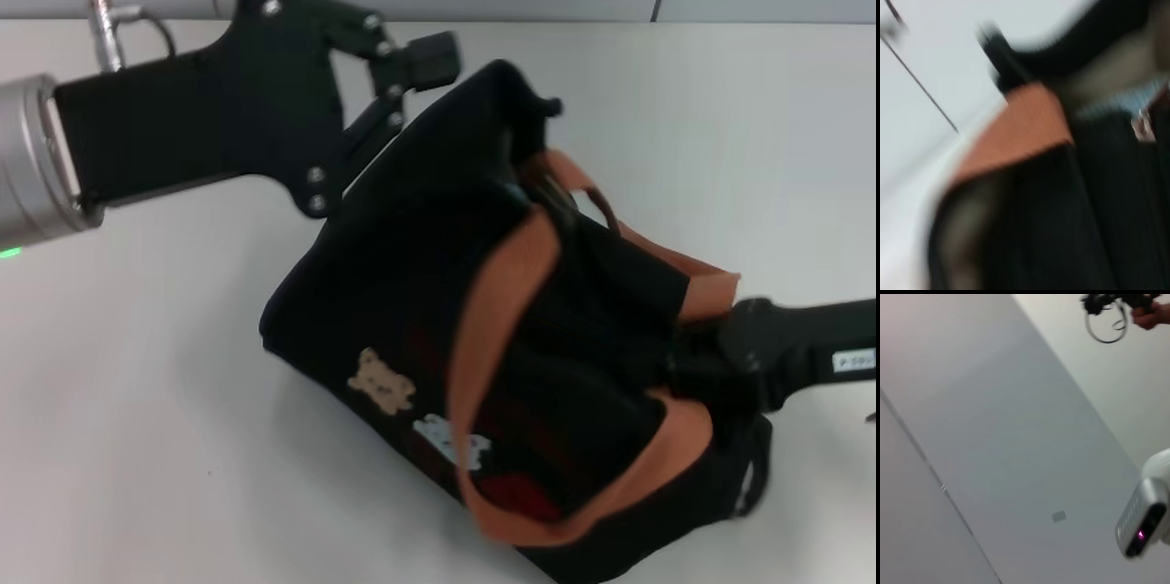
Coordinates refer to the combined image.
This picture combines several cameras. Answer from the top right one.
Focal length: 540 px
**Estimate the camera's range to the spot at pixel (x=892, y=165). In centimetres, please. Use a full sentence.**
Relative to the camera, the spot at pixel (x=892, y=165) sits at a depth of 85.1 centimetres.

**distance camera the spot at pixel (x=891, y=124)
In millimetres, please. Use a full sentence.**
The depth of the spot at pixel (x=891, y=124) is 838 millimetres.

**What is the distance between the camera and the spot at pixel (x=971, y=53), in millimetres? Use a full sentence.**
Along the camera's viewing axis, the spot at pixel (x=971, y=53) is 855 millimetres out.

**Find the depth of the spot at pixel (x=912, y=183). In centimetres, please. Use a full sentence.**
The spot at pixel (x=912, y=183) lies at roughly 79.3 centimetres from the camera.

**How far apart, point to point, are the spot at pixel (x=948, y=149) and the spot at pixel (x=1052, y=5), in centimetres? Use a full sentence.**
Between the spot at pixel (x=948, y=149) and the spot at pixel (x=1052, y=5), the distance is 29.2 centimetres.

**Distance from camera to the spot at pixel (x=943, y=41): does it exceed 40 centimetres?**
Yes.

